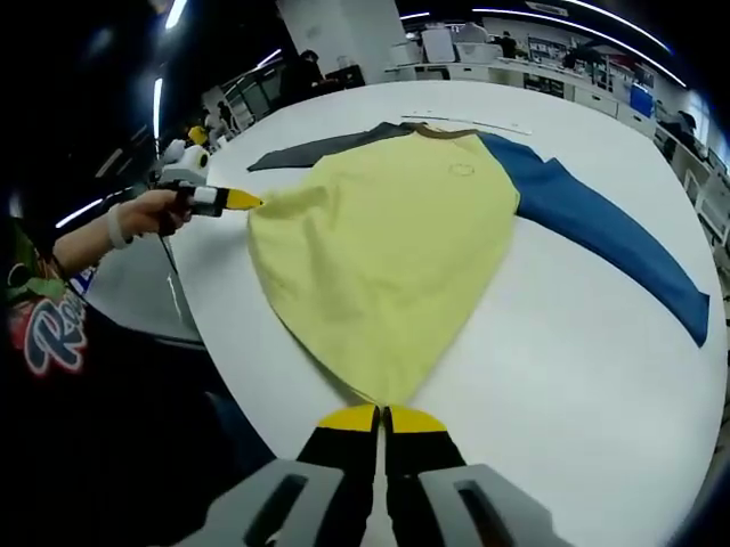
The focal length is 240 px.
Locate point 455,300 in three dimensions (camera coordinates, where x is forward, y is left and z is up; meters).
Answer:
(0.173, -0.059, -0.006)

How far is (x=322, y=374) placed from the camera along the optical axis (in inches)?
6.65

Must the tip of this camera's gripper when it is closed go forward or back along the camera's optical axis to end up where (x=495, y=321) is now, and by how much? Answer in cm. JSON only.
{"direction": "forward", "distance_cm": 2.9}

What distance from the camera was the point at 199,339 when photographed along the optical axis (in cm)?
22.7

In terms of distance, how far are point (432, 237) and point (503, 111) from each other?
18.98 inches

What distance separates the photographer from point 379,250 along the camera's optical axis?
216 mm

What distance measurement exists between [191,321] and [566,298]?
414 millimetres

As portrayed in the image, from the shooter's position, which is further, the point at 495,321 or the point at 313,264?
the point at 313,264

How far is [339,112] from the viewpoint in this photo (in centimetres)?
62.6

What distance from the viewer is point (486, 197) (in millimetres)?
221

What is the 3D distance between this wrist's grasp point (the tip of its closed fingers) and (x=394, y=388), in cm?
1.0

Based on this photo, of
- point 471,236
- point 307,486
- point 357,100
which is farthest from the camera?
point 357,100

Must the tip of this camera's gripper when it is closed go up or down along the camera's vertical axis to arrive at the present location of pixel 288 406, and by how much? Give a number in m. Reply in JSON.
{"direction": "down", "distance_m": 0.032}

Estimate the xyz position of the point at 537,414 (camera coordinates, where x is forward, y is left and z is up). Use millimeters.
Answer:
(113, -102, -78)

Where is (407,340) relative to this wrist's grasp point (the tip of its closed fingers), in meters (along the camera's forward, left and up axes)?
(0.035, -0.010, 0.022)

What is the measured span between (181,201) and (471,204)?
36.0 cm

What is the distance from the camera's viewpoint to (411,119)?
1.391 feet

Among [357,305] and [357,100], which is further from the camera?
[357,100]

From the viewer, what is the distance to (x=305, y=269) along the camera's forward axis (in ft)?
0.715

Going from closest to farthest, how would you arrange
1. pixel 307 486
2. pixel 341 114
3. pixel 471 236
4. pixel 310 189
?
pixel 307 486, pixel 471 236, pixel 310 189, pixel 341 114

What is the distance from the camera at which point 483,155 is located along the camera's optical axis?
0.266 meters

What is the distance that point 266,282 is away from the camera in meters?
0.234

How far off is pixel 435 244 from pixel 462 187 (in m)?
0.094

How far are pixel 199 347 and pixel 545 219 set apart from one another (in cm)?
40.3

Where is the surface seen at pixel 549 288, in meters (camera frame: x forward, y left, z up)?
(0.156, -0.137, 0.003)

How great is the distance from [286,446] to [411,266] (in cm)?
17.4

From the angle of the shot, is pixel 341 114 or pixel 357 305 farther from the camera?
pixel 341 114
